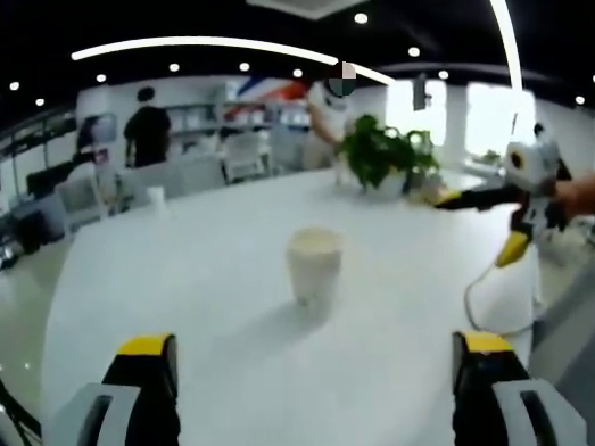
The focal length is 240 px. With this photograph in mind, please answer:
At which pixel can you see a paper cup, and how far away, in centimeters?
[313,264], 27.9 centimeters

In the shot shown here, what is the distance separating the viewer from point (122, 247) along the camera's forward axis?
21.38 inches

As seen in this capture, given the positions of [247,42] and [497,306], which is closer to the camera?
[497,306]

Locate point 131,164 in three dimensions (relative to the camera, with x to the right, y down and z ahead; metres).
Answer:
(-1.743, -0.628, 2.053)

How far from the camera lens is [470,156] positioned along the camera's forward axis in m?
4.17

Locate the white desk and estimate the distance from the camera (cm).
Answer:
[204, 329], 29.9 cm

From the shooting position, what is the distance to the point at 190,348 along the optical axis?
10.36 inches

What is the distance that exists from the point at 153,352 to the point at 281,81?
623.4 centimetres

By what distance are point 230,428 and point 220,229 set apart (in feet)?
1.73

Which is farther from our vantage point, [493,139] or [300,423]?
[493,139]

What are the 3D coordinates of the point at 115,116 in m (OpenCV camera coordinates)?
(-2.236, -1.318, 2.127)

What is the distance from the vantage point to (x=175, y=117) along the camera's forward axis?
411.8cm

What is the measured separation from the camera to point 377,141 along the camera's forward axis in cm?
75.0

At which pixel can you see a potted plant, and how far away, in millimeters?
(380,153), 771 millimeters

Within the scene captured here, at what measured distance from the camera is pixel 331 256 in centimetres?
27.8

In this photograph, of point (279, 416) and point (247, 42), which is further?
point (247, 42)

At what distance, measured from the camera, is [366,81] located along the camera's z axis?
18.592 ft

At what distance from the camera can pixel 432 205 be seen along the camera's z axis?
814mm

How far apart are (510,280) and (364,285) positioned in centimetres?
32.9

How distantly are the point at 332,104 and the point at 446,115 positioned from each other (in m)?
4.50
